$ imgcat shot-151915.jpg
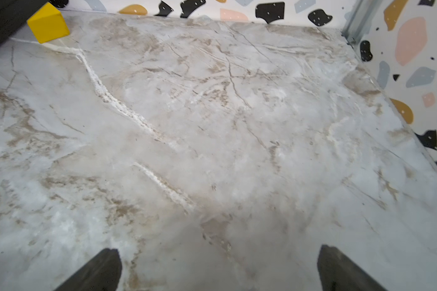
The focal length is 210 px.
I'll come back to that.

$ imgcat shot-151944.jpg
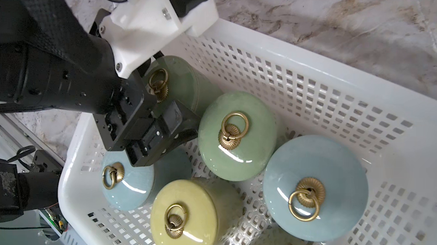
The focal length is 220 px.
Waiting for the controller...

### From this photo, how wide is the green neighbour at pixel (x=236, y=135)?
Width-wise, the green neighbour at pixel (x=236, y=135) comes in at 74 mm.

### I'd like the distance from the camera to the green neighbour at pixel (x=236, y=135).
In this image, the depth of the green neighbour at pixel (x=236, y=135) is roughly 193 mm.

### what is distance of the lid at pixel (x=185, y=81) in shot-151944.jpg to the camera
The lid at pixel (x=185, y=81) in shot-151944.jpg appears at a camera distance of 223 mm.

